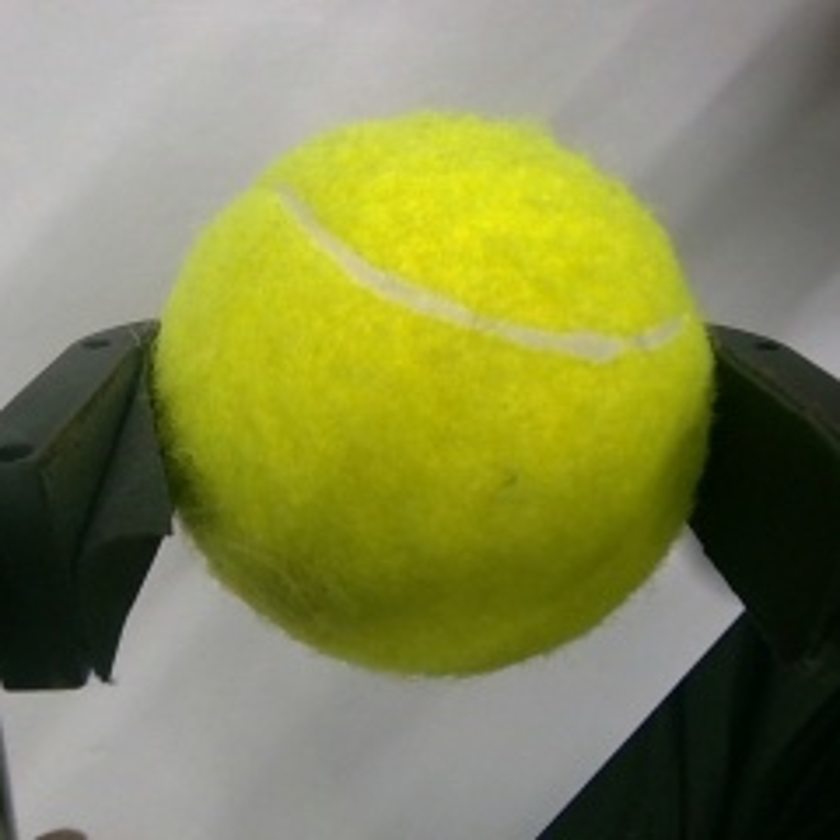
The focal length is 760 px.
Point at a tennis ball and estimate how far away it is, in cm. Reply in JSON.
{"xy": [432, 376], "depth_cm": 7.3}
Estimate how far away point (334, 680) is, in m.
0.191
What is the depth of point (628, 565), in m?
0.084
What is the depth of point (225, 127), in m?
0.160
